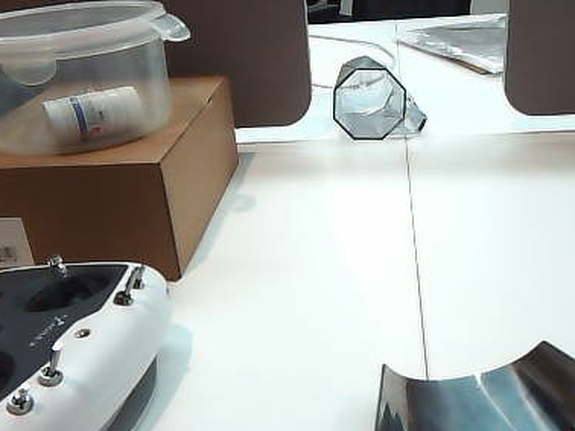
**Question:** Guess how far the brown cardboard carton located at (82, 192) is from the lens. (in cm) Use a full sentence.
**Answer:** Seen from the camera, the brown cardboard carton located at (82, 192) lies at a depth of 47.7 cm.

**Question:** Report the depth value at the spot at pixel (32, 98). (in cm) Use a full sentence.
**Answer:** The camera is separated from the spot at pixel (32, 98) by 47.4 cm.

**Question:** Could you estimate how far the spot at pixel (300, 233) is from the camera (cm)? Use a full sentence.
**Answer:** The estimated depth of the spot at pixel (300, 233) from the camera is 55.0 cm.

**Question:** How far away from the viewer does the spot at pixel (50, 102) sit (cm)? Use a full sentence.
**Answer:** The distance from the camera to the spot at pixel (50, 102) is 47.5 cm.

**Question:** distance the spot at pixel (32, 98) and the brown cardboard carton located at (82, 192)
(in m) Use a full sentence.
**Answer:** Between the spot at pixel (32, 98) and the brown cardboard carton located at (82, 192), the distance is 0.070 m.

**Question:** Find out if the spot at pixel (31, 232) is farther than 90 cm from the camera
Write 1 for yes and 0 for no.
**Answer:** 0

